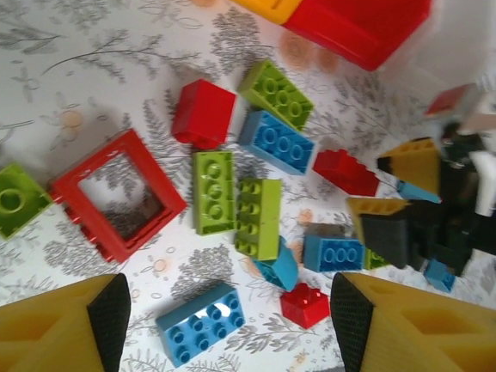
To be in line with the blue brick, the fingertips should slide 18 millimeters left.
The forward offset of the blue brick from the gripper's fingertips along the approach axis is 100 millimeters.
